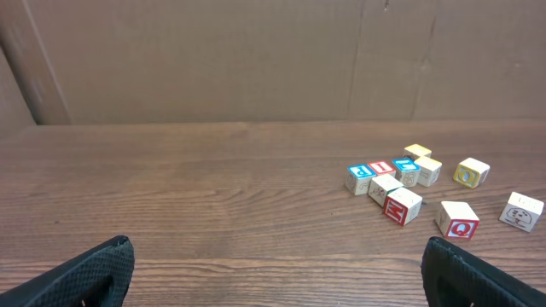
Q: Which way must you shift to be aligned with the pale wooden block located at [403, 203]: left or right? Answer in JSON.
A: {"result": "right"}
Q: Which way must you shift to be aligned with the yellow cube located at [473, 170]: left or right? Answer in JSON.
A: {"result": "right"}
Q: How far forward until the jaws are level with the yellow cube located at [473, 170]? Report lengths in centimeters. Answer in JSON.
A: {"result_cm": 27.2}
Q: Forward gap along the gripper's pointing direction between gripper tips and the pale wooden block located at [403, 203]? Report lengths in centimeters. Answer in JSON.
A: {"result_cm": 20.0}
